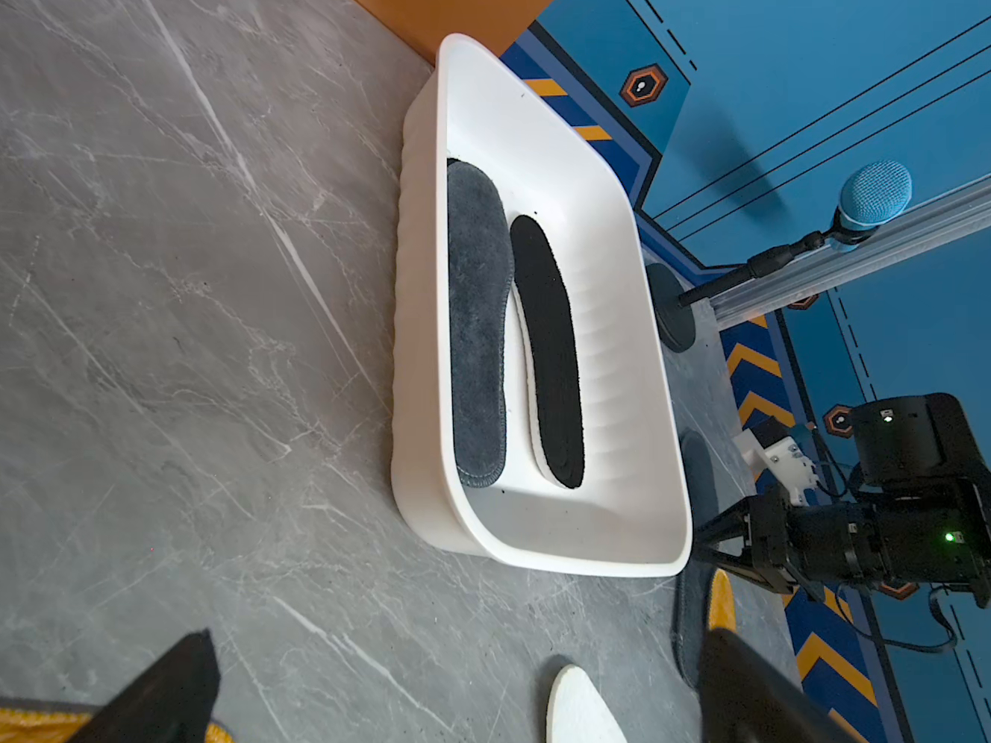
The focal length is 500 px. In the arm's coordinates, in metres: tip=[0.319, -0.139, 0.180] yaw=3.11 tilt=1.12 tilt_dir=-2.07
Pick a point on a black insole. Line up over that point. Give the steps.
Black insole: pixel (545, 303)
Where the gripper would land: (186, 653)
Gap right in the picture: about 0.226 m
Gap up in the picture: about 0.250 m
Picture right, in the arm's axes = (cos(yaw), sin(yaw)) = (cos(3.11), sin(3.11)) = (-1.000, 0.032)
Picture up, in the arm's axes = (-sin(yaw), cos(yaw)) = (-0.032, -1.000)
Move = gap right * picture right + gap up * picture up = 0.226 * (-1.000, 0.032) + 0.250 * (-0.032, -1.000) = (-0.234, -0.243) m
New position = tip + move = (0.319, -0.139) + (-0.234, -0.243) = (0.085, -0.382) m
Distance to move = sqrt((-0.234)^2 + (-0.243)^2) = 0.337 m
Lined up before the move (within 0.02 m)? 0.337 >= 0.02, so no
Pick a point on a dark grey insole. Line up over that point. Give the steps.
Dark grey insole: pixel (480, 247)
Where the gripper would land: (186, 653)
Gap right in the picture: about 0.143 m
Gap up in the picture: about 0.259 m
Picture right, in the arm's axes = (cos(yaw), sin(yaw)) = (cos(3.11), sin(3.11)) = (-1.000, 0.032)
Picture up, in the arm's axes = (-sin(yaw), cos(yaw)) = (-0.032, -1.000)
Move = gap right * picture right + gap up * picture up = 0.143 * (-1.000, 0.032) + 0.259 * (-0.032, -1.000) = (-0.151, -0.254) m
New position = tip + move = (0.319, -0.139) + (-0.151, -0.254) = (0.168, -0.393) m
Distance to move = sqrt((-0.151)^2 + (-0.254)^2) = 0.295 m
Lined up before the move (within 0.02 m)? 0.295 >= 0.02, so no
